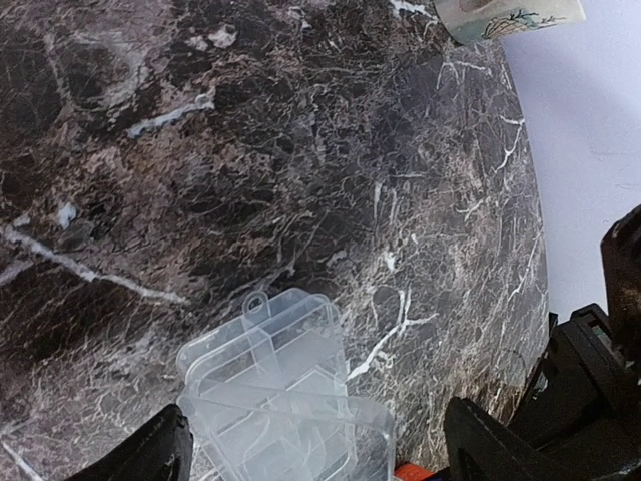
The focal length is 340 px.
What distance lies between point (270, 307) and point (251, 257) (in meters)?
0.027

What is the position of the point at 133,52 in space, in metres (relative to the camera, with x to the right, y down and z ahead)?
(-0.076, -0.081, 0.119)

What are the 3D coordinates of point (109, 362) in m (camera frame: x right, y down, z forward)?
(-0.081, 0.048, 0.116)

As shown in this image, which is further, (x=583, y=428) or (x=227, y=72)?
(x=227, y=72)

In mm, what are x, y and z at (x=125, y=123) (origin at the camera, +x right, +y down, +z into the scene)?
(-75, -48, 120)

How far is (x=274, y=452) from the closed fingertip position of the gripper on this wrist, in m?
0.098

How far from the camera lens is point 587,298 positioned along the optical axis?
518 millimetres

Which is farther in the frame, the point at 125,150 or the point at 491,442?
the point at 125,150

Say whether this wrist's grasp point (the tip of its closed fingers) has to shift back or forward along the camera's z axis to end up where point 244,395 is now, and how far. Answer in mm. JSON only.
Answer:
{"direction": "forward", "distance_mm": 62}

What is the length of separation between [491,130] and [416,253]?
0.676 ft

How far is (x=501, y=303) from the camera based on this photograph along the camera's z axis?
351 millimetres

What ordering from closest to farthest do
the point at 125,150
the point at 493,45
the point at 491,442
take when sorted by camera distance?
the point at 491,442 → the point at 125,150 → the point at 493,45

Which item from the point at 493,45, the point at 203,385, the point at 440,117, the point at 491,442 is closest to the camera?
the point at 491,442

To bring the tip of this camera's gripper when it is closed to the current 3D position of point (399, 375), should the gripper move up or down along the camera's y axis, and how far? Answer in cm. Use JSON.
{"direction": "down", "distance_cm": 4.2}

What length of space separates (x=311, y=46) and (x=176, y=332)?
16.8 cm

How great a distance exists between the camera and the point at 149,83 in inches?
4.91

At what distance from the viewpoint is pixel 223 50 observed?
14.5 centimetres

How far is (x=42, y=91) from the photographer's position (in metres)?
0.096

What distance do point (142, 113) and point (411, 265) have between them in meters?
0.190

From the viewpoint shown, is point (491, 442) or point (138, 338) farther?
point (138, 338)

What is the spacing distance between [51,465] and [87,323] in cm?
6.9

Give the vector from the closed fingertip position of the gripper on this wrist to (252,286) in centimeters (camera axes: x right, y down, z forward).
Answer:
(-3.0, -3.3, 6.6)

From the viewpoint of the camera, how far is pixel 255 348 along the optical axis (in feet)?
0.520

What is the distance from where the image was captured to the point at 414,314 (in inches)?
9.38

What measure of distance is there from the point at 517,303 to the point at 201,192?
412mm

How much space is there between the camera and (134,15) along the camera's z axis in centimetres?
11.6

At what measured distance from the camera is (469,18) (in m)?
0.255
